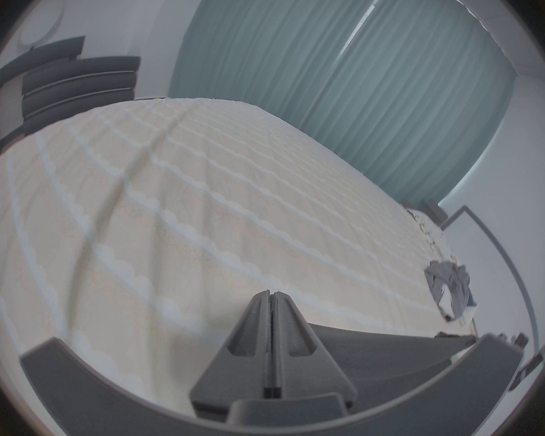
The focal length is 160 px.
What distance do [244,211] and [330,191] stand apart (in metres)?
0.306

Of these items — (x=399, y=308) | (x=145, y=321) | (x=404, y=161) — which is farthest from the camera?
(x=404, y=161)

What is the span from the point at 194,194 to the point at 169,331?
16.6 centimetres

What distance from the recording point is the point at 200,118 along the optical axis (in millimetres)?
391

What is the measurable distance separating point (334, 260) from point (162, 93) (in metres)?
2.394

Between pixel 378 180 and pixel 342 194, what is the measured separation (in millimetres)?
1168

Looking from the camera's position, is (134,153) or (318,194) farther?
(318,194)

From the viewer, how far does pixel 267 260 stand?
191 mm

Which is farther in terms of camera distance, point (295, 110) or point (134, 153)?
point (295, 110)

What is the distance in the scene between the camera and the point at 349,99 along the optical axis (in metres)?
1.013

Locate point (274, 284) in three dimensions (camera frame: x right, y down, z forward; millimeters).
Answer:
(3, 77, 173)

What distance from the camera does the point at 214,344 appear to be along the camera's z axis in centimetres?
10.6

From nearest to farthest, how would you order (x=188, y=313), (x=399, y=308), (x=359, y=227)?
(x=188, y=313) → (x=399, y=308) → (x=359, y=227)

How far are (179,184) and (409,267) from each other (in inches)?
24.22

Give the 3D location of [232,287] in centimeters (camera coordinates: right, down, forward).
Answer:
(-4.0, 7.1, 14.9)

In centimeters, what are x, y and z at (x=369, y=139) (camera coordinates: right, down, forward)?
(84.5, -67.9, 113.3)

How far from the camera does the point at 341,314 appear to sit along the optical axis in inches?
7.16

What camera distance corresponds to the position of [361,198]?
0.552m

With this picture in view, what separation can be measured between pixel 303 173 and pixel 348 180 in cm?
33.3

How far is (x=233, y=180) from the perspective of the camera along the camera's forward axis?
0.264 meters

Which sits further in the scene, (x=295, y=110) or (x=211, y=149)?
(x=295, y=110)

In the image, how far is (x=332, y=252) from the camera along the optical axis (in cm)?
25.8

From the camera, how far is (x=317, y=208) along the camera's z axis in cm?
33.3
